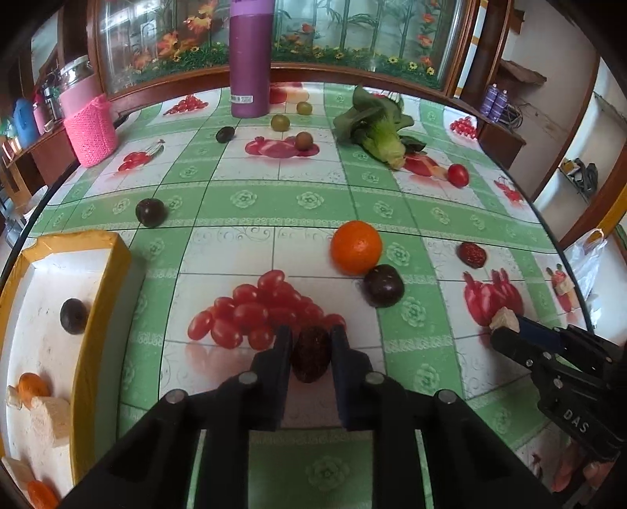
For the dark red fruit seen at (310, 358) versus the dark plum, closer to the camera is the dark red fruit.
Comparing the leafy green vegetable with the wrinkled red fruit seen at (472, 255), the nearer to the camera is the wrinkled red fruit.
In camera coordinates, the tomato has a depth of 24.7 cm.
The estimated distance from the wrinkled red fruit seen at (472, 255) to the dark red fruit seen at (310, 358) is 16.6 cm.
